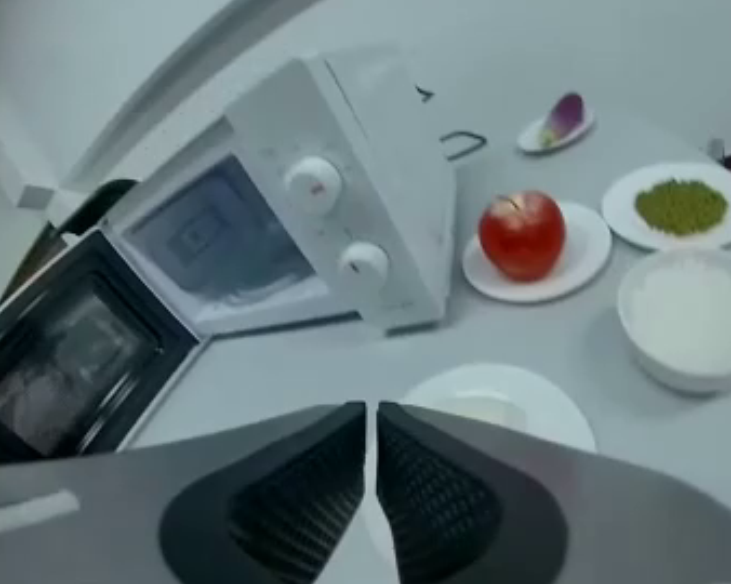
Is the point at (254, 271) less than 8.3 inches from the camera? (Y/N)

N

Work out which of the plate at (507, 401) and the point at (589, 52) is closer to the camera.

The plate at (507, 401).

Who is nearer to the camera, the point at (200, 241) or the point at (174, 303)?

Should be the point at (200, 241).

